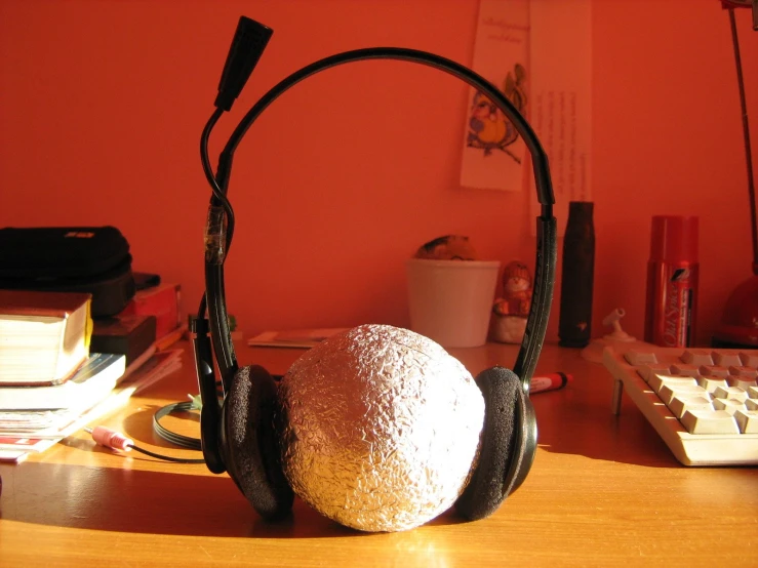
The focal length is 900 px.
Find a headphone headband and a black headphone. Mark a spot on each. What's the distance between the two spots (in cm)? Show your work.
Headphone headband: pixel (327, 63), depth: about 39.4 cm
Black headphone: pixel (254, 386), depth: about 39.7 cm
Difference in the image plane: about 14.6 cm
Depth difference = 39.7 - 39.4 = 0.3 cm
Distance = sqrt(difference in the image plane^2 + depth difference^2) = sqrt(14.6^2 + 0.3^2) = 14.6 cm
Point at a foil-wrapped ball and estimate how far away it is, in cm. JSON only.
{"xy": [379, 428], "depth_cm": 37.0}
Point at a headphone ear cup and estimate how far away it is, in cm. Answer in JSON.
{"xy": [255, 443], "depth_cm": 38.4}
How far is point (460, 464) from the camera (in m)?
0.38
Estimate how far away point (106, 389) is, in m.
0.58
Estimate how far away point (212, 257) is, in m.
0.40
